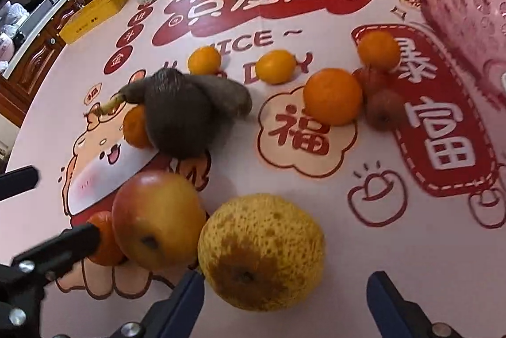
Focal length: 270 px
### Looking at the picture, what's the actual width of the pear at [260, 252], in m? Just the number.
0.066

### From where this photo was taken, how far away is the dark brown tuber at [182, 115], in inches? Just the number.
7.0

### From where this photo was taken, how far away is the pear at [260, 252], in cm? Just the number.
12.4

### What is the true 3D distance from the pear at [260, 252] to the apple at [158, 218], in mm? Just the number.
66

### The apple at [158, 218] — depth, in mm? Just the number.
144

